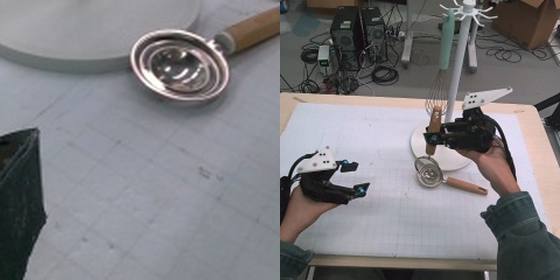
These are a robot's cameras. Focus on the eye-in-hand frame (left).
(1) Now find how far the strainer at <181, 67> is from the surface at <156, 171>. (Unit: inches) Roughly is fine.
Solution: Roughly 4 in in a straight line.
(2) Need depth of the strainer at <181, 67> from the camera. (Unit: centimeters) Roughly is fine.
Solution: Roughly 30 cm.
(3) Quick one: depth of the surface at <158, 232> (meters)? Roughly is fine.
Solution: Approximately 0.22 m.
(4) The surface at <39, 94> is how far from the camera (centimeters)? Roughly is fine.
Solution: Maybe 29 cm.
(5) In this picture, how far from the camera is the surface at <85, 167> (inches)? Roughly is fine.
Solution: About 10 in from the camera.
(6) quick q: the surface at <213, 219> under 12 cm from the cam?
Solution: no
